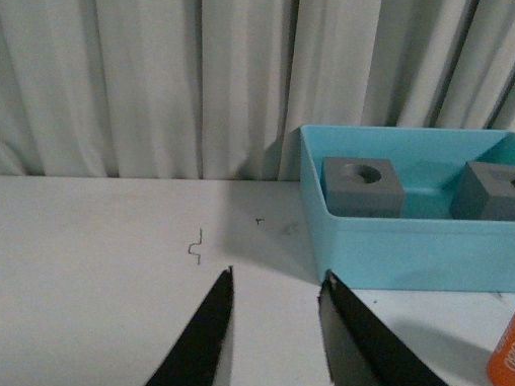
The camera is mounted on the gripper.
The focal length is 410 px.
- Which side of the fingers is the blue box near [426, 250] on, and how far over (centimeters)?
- Right 19.3 centimeters.
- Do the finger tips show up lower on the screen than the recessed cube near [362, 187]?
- Yes.
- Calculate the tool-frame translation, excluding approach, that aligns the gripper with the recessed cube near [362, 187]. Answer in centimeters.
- Right 14.6 centimeters and down 17.2 centimeters.
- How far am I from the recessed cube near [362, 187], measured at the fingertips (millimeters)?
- 409 millimeters.
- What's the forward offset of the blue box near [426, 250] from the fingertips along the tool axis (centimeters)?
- 25.3 centimeters.
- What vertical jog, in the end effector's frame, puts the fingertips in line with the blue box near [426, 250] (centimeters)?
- Down 19.7 centimeters.
